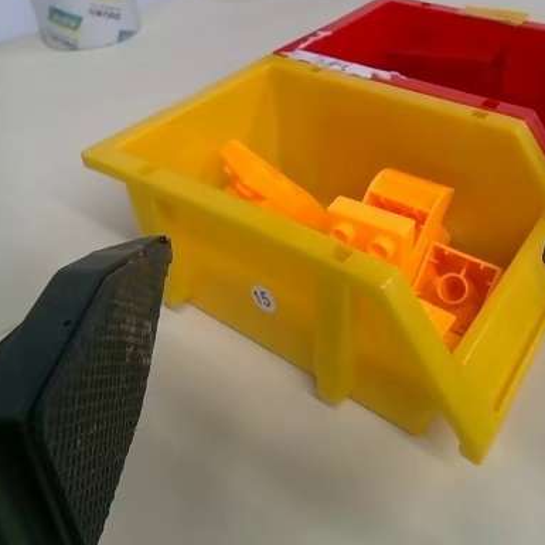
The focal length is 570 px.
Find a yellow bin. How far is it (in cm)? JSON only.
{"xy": [324, 305], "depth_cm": 17.5}
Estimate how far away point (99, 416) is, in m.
0.070
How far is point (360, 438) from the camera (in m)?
0.192
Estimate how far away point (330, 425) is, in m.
0.197
